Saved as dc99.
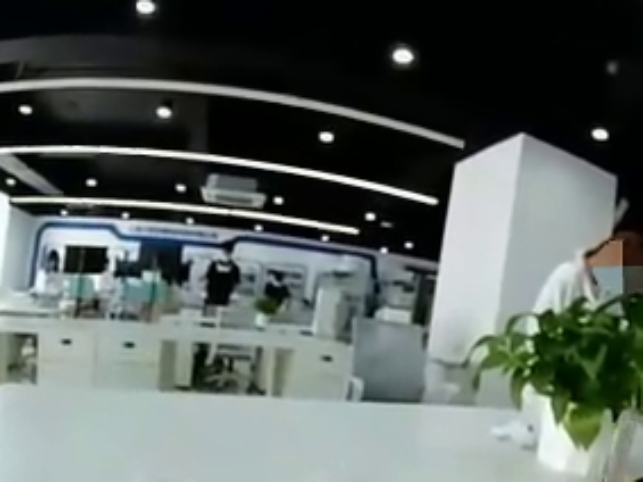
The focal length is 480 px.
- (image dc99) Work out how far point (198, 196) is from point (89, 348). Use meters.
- 3.09 m.
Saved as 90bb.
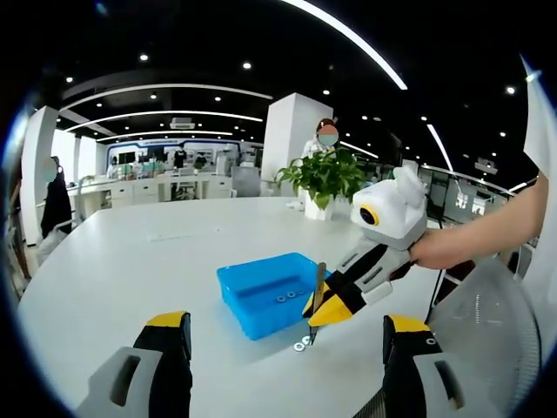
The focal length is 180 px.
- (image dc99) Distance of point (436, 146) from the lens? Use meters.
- 4.14 m.
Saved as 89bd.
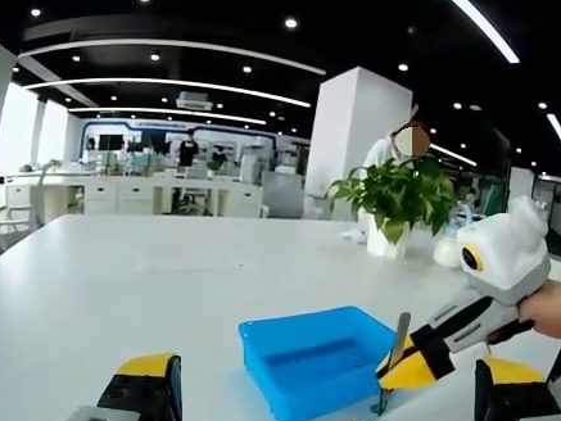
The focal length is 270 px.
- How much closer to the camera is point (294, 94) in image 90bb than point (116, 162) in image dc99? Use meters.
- 2.42 m.
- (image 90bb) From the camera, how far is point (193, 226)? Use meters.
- 0.59 m.
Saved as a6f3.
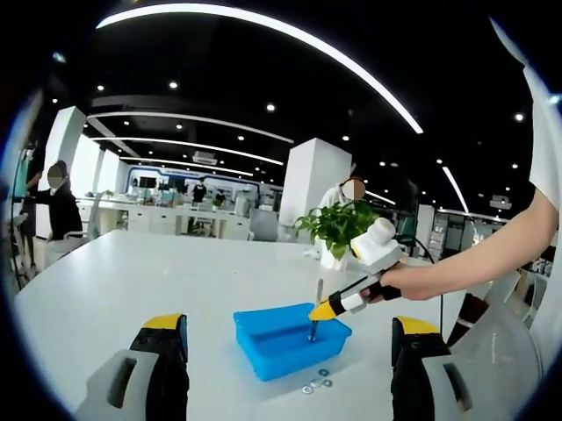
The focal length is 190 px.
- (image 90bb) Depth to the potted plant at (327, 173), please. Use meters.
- 0.69 m.
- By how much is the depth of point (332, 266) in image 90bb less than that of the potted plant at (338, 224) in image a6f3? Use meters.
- 0.31 m.
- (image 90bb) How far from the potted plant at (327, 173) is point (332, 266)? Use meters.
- 0.41 m.
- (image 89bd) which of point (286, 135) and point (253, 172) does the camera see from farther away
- Point (286, 135).
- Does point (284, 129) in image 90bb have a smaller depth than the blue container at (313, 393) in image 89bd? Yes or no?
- No.
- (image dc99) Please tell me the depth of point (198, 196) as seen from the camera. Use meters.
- 5.30 m.
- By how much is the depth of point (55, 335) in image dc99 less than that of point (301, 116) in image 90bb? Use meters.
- 0.46 m.
